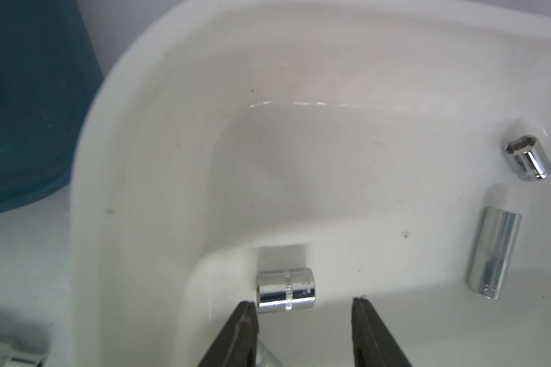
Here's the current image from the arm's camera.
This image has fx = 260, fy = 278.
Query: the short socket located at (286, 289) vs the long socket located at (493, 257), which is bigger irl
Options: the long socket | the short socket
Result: the long socket
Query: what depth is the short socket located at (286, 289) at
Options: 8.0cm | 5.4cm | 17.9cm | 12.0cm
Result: 12.0cm
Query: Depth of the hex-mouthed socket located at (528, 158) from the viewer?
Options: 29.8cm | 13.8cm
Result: 13.8cm
